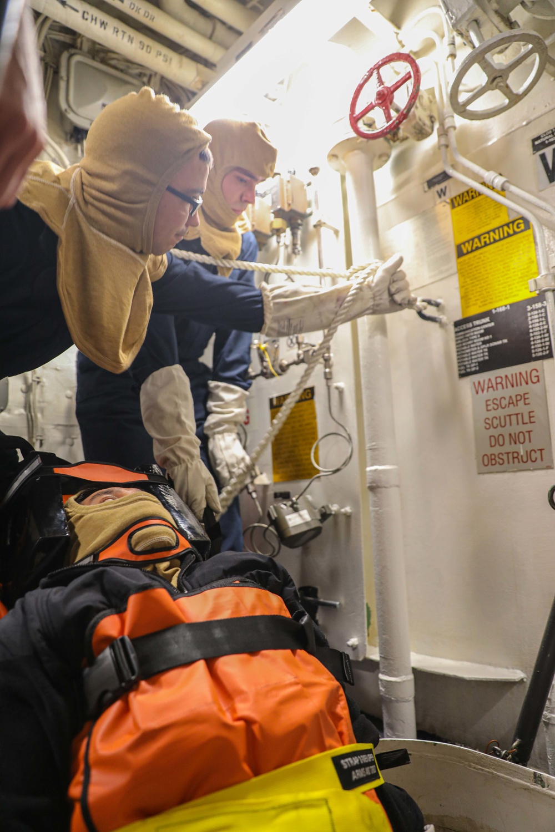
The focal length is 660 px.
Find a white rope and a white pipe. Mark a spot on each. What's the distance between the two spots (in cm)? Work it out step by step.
White rope: pixel (298, 389), depth ≈ 148.0 cm
White pipe: pixel (381, 471), depth ≈ 156.8 cm
Difference across the image ≈ 27.7 cm
Depth difference = 156.8 − 148.0 = 8.8 cm
Distance = √(difference across the image² + depth difference²) = √(27.7² + 8.8²) = 29.1 cm
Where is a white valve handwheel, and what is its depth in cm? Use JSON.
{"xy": [498, 73], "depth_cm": 131.7}
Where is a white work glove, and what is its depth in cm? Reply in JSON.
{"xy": [177, 437], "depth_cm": 147.0}
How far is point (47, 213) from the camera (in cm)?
115.0
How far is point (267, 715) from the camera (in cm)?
75.3
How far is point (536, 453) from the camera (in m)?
1.448
